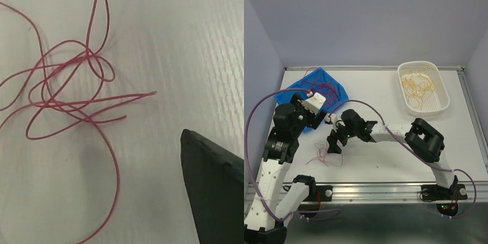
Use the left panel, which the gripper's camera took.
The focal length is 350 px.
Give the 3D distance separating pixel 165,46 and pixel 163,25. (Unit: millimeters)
They're about 14 mm apart.
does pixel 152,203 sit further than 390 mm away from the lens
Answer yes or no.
no
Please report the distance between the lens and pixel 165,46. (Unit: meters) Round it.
Somewhere near 0.21 m.
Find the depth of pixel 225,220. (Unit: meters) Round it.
Its depth is about 0.10 m.
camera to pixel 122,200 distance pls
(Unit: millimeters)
It's 207 mm away.
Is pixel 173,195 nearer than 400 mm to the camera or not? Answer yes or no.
yes
